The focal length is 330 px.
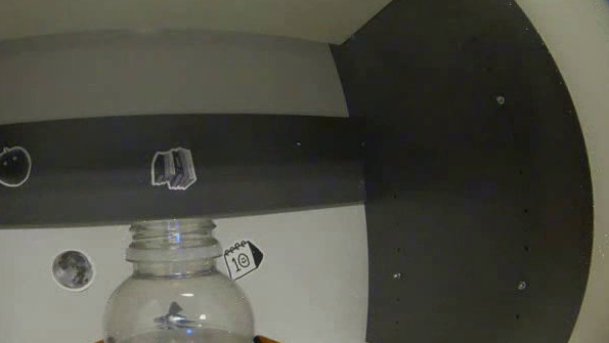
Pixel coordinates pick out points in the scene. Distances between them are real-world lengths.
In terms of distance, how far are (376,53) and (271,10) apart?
133 millimetres

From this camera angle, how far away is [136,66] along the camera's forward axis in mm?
304

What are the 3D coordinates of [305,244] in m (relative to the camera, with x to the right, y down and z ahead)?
(0.004, 0.092, 0.365)

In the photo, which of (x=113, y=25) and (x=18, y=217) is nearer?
(x=18, y=217)

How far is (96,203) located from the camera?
26.1cm

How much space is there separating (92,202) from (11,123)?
13.4 centimetres

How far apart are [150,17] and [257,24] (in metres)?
0.125

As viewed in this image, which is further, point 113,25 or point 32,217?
point 113,25

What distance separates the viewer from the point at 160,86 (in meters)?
0.313

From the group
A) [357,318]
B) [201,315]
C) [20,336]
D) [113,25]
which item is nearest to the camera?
[201,315]

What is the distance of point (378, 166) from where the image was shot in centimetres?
39.2

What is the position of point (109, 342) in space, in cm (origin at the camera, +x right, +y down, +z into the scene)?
(-7.2, 7.9, 9.7)

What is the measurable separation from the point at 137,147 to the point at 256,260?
7.17 inches

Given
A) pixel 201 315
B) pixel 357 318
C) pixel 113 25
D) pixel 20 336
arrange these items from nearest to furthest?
1. pixel 201 315
2. pixel 20 336
3. pixel 113 25
4. pixel 357 318

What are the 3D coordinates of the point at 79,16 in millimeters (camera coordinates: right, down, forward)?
(-215, -197, 250)

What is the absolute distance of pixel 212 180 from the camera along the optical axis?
322 millimetres

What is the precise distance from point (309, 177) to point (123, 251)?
0.222m

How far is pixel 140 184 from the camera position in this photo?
28.6 centimetres

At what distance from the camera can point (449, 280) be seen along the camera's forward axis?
0.951 feet

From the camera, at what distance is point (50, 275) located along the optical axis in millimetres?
226

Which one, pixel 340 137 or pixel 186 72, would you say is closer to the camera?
pixel 186 72

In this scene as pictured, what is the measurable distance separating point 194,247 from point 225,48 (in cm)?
31.7

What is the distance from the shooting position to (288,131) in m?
0.375
